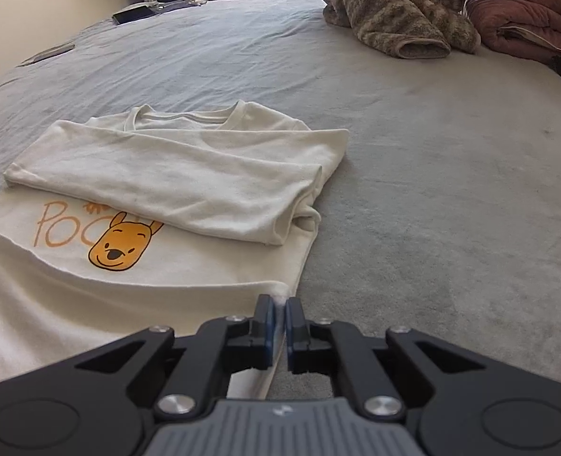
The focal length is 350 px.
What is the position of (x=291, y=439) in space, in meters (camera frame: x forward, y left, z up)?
(0.048, -0.002, -0.033)

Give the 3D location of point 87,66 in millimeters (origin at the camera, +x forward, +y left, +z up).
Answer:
(676, 455, 378)

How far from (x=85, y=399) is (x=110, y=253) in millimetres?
207

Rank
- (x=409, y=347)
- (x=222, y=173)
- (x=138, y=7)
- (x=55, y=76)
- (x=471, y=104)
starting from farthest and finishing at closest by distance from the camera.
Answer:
(x=138, y=7)
(x=55, y=76)
(x=471, y=104)
(x=222, y=173)
(x=409, y=347)

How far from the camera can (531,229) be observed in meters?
0.232

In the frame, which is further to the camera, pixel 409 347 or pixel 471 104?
pixel 471 104

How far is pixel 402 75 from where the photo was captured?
1.560ft

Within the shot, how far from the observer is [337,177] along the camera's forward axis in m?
0.294

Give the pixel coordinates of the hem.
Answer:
(135, 291)

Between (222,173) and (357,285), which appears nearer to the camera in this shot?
(357,285)

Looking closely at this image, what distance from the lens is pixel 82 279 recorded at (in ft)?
0.591

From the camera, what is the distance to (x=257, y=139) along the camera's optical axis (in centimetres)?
32.7

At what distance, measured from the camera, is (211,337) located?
0.084 meters

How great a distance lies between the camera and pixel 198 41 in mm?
699

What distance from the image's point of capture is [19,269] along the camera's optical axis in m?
0.192

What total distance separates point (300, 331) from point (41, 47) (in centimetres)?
228.0

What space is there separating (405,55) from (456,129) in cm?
27.0

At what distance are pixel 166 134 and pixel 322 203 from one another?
0.604 feet
